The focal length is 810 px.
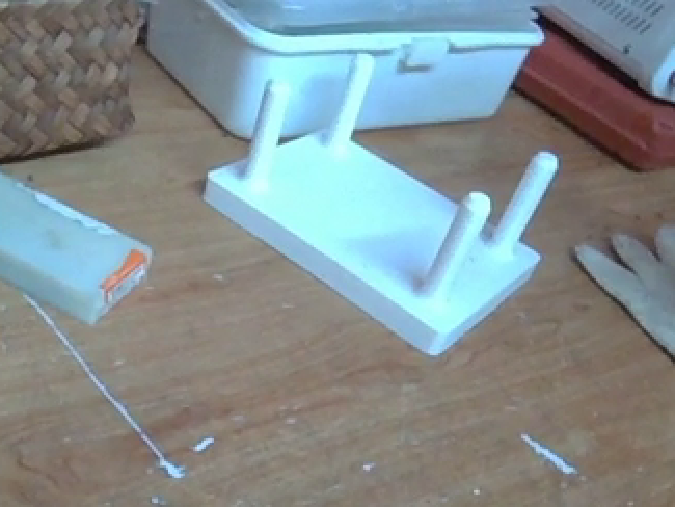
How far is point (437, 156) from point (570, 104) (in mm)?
169

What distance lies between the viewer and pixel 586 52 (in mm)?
732

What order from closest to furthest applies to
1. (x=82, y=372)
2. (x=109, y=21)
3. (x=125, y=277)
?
(x=82, y=372), (x=125, y=277), (x=109, y=21)

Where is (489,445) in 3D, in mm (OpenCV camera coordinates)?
(67, 86, 362)

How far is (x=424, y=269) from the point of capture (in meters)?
0.434

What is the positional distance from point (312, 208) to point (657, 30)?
1.191ft

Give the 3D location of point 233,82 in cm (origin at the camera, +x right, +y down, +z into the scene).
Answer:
(-6.4, -10.3, 50.5)

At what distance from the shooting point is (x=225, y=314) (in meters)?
0.380

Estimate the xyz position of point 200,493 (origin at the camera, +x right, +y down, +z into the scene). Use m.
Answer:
(-0.051, 0.089, 0.290)

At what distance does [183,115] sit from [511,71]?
0.259 metres

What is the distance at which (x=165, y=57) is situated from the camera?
566 millimetres

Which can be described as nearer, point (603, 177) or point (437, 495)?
point (437, 495)

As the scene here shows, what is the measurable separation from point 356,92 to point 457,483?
0.815 ft

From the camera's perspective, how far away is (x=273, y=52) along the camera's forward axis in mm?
483

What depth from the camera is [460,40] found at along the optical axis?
22.70 inches

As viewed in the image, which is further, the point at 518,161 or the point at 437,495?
the point at 518,161

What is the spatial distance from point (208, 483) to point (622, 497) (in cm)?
18.5

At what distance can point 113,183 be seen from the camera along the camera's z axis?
44.2cm

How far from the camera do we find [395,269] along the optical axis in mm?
426

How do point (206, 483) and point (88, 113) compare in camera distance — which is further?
point (88, 113)

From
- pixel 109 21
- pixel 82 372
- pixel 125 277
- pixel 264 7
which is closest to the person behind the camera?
pixel 82 372

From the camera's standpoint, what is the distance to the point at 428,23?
0.556m

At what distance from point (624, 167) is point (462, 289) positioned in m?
0.302
